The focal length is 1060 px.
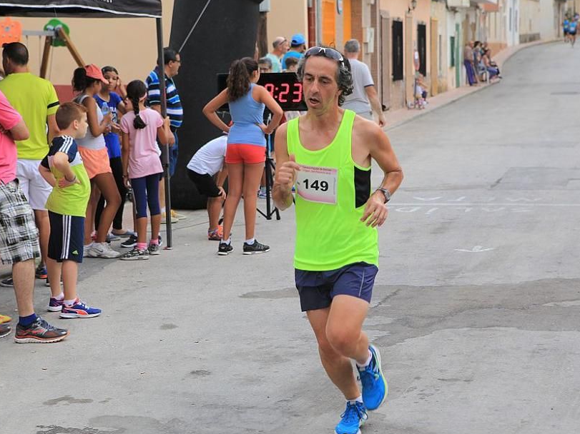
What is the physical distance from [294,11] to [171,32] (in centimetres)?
1109

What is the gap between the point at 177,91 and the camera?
12.1 meters

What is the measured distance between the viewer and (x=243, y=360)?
638 centimetres

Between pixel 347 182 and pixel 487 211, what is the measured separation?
7.82m

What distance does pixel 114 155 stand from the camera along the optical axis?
10402 millimetres

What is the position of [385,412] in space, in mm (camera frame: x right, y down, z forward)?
(479, 981, 5289)

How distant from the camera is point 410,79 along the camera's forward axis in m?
37.3

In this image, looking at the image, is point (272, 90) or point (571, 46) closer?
point (272, 90)

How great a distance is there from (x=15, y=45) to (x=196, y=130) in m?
4.80

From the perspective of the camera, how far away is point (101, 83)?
31.7 ft

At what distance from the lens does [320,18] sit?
2544 centimetres

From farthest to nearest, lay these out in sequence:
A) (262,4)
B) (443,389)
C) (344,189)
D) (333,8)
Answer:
1. (333,8)
2. (262,4)
3. (443,389)
4. (344,189)

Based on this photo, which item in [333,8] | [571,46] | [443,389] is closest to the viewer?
[443,389]

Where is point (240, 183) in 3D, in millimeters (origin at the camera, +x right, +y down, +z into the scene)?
(-469, -316, 10072)

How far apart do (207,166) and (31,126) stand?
2.44 m

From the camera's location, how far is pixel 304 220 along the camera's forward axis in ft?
16.1

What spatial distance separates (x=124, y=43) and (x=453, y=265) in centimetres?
1282

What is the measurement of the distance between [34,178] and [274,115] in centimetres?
257

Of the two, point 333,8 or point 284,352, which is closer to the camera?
point 284,352

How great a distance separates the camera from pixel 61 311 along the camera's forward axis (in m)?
7.65

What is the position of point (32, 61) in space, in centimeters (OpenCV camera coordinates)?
(-478, -290, 1967)

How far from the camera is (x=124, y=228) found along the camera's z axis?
11.7 meters

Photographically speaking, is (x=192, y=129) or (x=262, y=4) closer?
(x=192, y=129)
